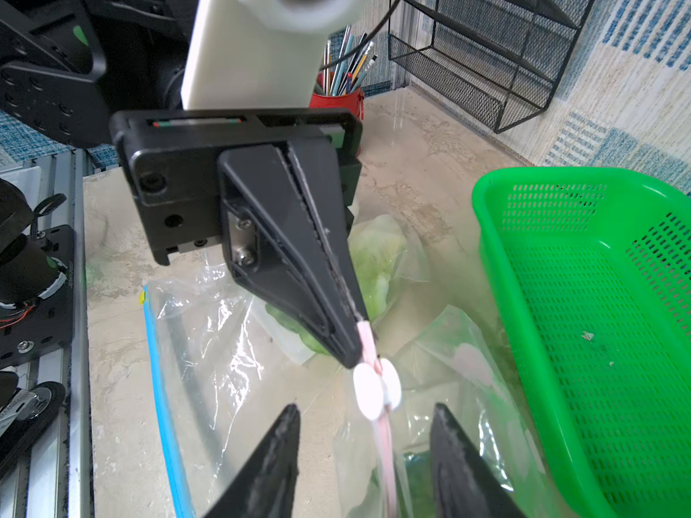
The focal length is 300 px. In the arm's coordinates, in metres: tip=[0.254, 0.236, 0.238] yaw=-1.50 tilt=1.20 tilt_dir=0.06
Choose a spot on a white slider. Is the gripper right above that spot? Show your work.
White slider: pixel (370, 395)
Going straight down, the gripper lands at: (367, 427)
Offset right in the picture ≈ 0.001 m
Offset up in the picture ≈ 0.008 m
Picture right, in the arm's axes = (cos(yaw), sin(yaw)) = (cos(-1.50), sin(-1.50)) = (0.071, -0.997)
Picture up, in the arm's axes = (-sin(yaw), cos(yaw)) = (0.997, 0.071)
Move = offset right × picture right + offset up × picture up = 0.001 × (0.071, -0.997) + 0.008 × (0.997, 0.071) = (0.008, 0.000) m
Goal = tip + move = (0.254, 0.236) + (0.008, 0.000) = (0.262, 0.236) m
Length of the move = √(0.008² + 0.000²) = 0.008 m
Lined up (within 0.02 m)? 0.008 < 0.02, so yes
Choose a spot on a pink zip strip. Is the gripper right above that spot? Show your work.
Pink zip strip: pixel (367, 339)
Going straight down, the gripper lands at: (367, 427)
Offset right in the picture ≈ 0.000 m
Offset up in the picture ≈ 0.024 m
Picture right, in the arm's axes = (cos(yaw), sin(yaw)) = (cos(-1.50), sin(-1.50)) = (0.071, -0.997)
Picture up, in the arm's axes = (-sin(yaw), cos(yaw)) = (0.997, 0.071)
Move = offset right × picture right + offset up × picture up = 0.000 × (0.071, -0.997) + 0.024 × (0.997, 0.071) = (0.024, 0.002) m
Goal = tip + move = (0.254, 0.236) + (0.024, 0.002) = (0.278, 0.238) m
Length of the move = √(0.024² + 0.002²) = 0.024 m
Lined up (within 0.02 m)? 0.024 ≥ 0.02, so no
